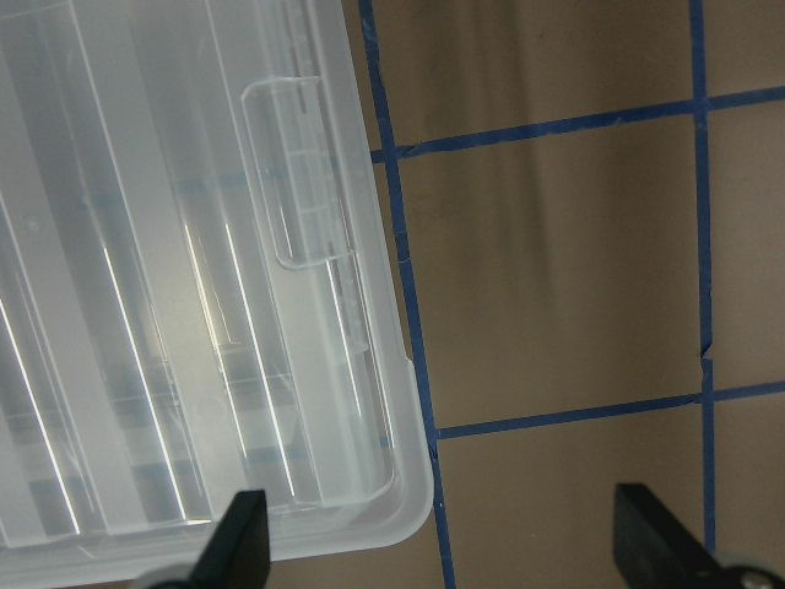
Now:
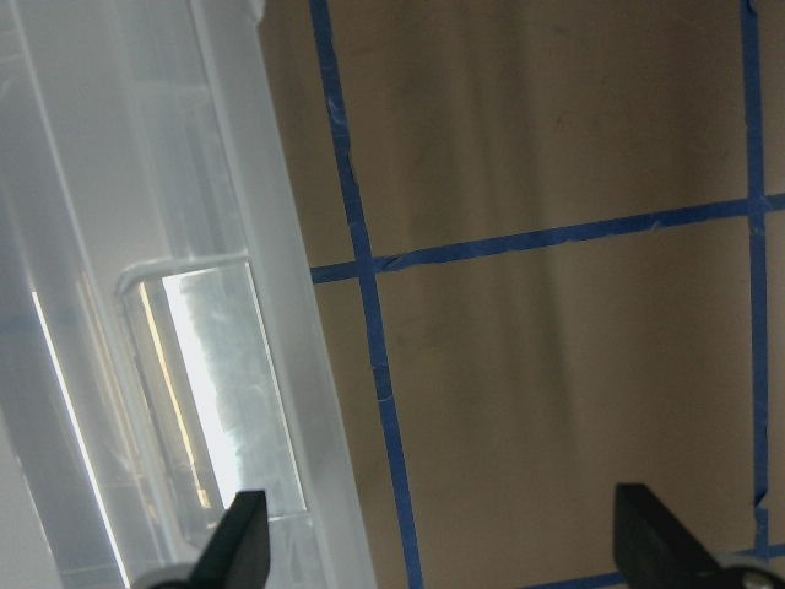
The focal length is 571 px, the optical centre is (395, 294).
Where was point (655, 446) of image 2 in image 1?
[618, 303]
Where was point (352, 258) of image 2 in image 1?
[379, 147]
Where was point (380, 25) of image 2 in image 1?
out of view
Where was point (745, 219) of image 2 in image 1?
[690, 116]
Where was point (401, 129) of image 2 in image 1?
[418, 43]
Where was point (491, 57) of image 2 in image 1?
out of view
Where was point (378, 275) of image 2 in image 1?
[399, 160]
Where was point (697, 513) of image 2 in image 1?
[653, 361]
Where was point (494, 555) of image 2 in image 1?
[489, 391]
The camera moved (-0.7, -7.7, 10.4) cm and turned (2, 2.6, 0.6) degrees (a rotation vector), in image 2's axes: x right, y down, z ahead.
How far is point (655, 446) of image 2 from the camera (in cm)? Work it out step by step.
In image 1: (618, 303)
Lens distortion: small
Corrected for the turn = (618, 303) rotated by (-2, -2.6, -0.6) degrees = (589, 320)
Shift in y = 320 - 446 = -126 px
Pixels from centre = 320 - 294 = 26 px
Depth = (focal length · move down - pixels from centre · move ahead) / shift = (571 · (-7.7) - 26 · 10.4) / (-126) = (-4396.7 - 270.4) / (-126) = -4667.1 / (-126) = 37.0 cm
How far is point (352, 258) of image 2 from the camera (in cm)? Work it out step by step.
In image 1: (379, 147)
Lens distortion: small
Corrected for the turn = (379, 147) rotated by (-2, -2.6, -0.6) degrees = (352, 168)
Shift in y = 168 - 258 = -90 px
Pixels from centre = 168 - 294 = -126 px
Depth = (focal length · move down - pixels from centre · move ahead) / shift = (571 · (-7.7) - (-126) · 10.4) / (-90) = (-4396.7 - (-1310.4)) / (-90) = -3086.3 / (-90) = 34.3 cm
